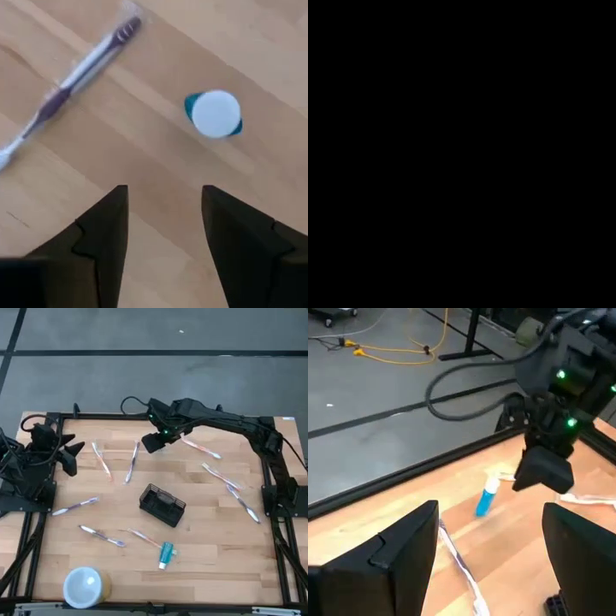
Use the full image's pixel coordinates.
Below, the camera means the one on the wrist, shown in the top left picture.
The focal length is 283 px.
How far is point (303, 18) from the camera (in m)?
0.198
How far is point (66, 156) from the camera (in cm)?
24.3
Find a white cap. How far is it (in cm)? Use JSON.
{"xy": [214, 113], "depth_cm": 13.3}
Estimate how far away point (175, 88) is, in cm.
21.9
